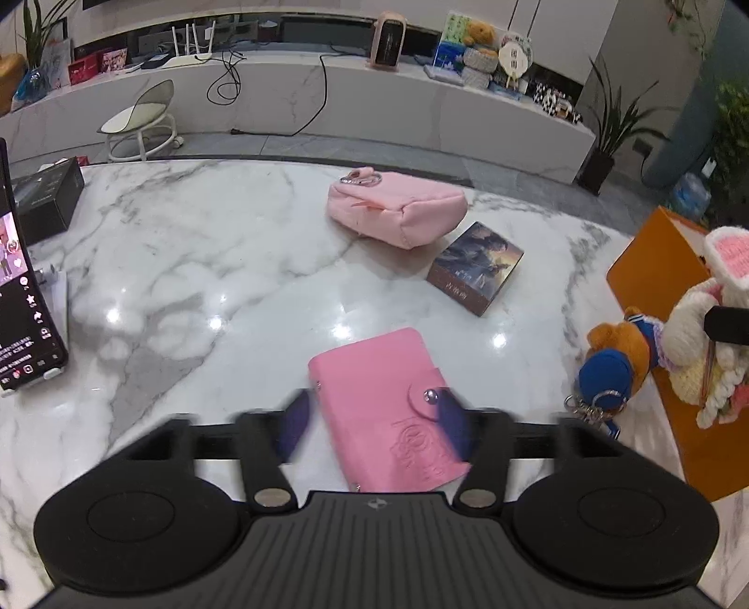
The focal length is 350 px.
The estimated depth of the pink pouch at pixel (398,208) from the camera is twenty-four centimetres.
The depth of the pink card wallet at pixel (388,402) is twenty centimetres.
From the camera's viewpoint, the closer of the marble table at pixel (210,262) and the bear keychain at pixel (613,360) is the bear keychain.
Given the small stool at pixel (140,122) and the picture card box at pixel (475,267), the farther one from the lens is the small stool.
